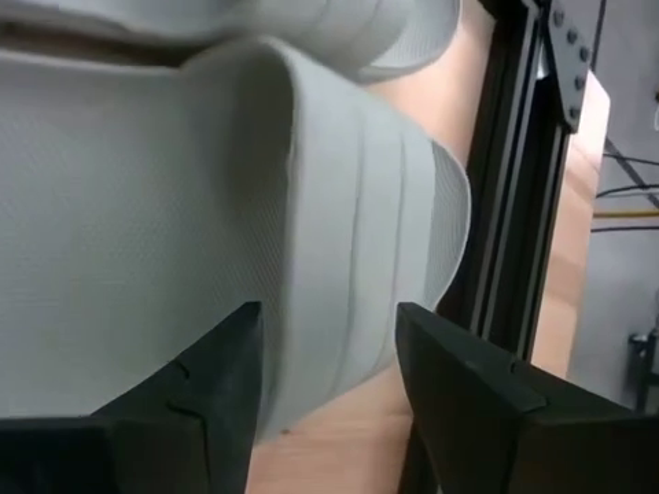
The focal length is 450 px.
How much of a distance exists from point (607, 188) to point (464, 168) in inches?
109.68

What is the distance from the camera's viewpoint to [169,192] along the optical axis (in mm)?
133

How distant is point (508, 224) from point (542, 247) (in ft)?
0.14

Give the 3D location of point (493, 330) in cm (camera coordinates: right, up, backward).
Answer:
(8.8, -4.5, -24.9)

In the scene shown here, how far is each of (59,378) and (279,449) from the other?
3.45 inches

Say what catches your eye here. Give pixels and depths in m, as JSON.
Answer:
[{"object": "grey strap", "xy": [356, 262], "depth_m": 0.125}]

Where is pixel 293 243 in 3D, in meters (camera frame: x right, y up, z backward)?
(-0.009, 0.001, -0.110)

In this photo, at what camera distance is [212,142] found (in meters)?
0.13

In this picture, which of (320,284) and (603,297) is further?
(603,297)

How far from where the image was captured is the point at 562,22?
0.27 metres

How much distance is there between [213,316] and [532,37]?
238mm

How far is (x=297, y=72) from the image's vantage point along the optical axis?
10.8cm

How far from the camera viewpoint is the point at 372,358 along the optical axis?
0.14 m

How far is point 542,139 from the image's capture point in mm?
279

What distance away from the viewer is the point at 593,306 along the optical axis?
8.067 ft

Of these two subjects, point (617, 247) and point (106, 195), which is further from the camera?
point (617, 247)

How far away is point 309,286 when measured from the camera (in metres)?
0.11
